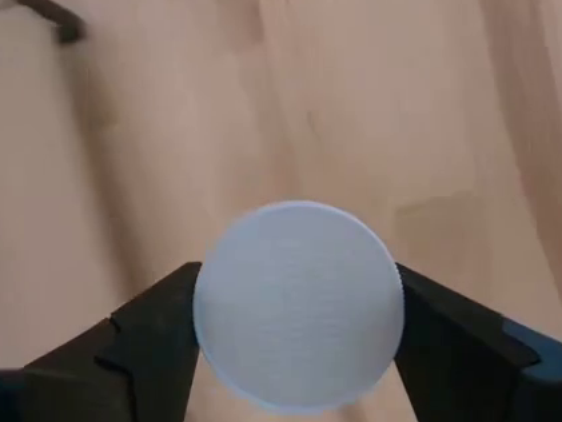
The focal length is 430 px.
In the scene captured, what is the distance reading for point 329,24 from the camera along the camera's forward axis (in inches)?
9.10

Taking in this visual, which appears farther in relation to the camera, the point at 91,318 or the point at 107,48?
the point at 107,48

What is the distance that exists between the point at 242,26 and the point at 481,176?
6.04 inches

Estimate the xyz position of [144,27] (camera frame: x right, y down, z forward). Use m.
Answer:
(-0.076, -0.102, 0.234)

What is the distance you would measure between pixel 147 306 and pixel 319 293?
0.119 feet

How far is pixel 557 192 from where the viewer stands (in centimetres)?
24.0

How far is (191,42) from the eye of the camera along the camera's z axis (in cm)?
23.4

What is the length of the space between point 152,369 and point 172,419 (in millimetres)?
18

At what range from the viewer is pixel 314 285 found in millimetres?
93

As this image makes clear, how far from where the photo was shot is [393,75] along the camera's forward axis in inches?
9.21

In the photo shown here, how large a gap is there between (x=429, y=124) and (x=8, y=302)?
240mm

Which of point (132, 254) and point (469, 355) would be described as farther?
point (132, 254)

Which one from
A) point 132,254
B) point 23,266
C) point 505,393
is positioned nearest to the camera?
point 505,393

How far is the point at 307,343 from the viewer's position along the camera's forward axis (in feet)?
0.306

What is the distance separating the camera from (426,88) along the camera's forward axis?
0.234 m

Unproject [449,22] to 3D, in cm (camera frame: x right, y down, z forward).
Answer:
(8.8, -9.9, 22.9)

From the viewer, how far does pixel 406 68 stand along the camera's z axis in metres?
0.233

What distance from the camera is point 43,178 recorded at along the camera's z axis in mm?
204

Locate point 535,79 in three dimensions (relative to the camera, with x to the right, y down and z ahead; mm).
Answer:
(133, -69, 232)

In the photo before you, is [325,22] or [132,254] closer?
[325,22]

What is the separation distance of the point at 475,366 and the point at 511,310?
209mm

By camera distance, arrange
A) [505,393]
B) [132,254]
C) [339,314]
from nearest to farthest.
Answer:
[505,393], [339,314], [132,254]

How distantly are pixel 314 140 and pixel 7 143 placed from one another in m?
0.156
